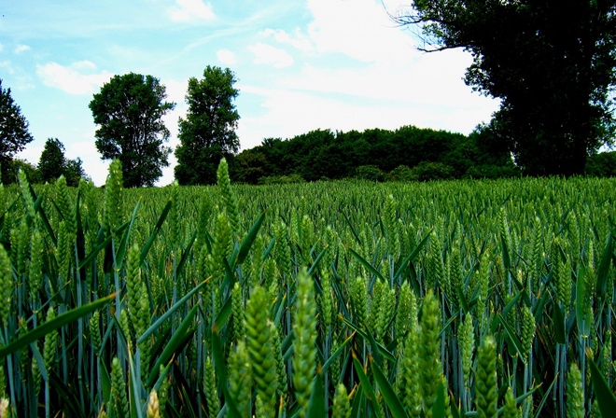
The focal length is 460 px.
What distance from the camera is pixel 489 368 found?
0.40m

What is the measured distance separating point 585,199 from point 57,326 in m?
4.68

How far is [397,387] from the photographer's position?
0.73m

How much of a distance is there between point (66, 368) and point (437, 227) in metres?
1.39

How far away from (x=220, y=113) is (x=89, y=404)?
44.8 meters

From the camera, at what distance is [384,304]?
804 millimetres

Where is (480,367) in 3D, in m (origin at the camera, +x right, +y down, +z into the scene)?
(0.15, 0.14, 0.41)

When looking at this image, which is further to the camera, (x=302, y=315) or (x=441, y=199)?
(x=441, y=199)

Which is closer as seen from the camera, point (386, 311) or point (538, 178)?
point (386, 311)

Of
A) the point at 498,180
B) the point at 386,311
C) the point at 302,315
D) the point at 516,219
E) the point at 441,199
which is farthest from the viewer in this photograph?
the point at 498,180

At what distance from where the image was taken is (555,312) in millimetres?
873

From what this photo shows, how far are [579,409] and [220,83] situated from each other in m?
46.3

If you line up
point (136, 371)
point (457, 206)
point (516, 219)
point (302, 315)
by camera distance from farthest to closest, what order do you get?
point (457, 206) → point (516, 219) → point (136, 371) → point (302, 315)

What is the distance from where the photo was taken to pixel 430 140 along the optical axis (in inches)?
1254

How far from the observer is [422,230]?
2.29m

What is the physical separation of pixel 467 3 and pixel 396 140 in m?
15.5

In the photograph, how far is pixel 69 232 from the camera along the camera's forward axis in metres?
1.02

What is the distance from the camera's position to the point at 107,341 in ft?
3.43

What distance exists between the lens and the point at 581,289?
812 mm

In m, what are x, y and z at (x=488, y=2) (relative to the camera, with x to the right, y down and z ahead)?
(7.09, -8.12, 18.06)

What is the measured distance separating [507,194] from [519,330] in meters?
3.73

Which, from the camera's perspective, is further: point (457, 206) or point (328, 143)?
point (328, 143)

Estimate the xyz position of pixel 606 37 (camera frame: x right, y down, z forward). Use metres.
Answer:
(11.54, -6.63, 17.80)
